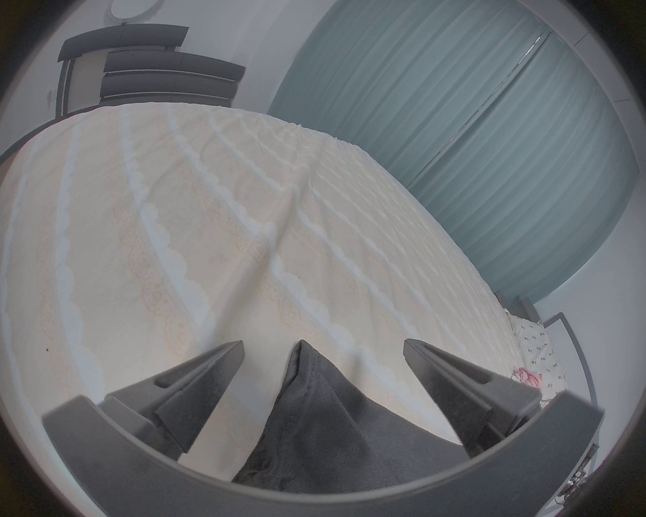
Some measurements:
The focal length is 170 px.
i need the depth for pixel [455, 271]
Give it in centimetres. roughly 48.5 cm
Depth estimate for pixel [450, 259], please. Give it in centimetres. roughly 53.6 cm
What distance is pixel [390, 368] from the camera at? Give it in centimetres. roughly 14.1 cm
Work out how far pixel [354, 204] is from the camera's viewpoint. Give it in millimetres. roughly 317 mm
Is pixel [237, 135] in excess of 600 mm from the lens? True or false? false
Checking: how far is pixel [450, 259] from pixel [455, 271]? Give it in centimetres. roughly 6.7 cm
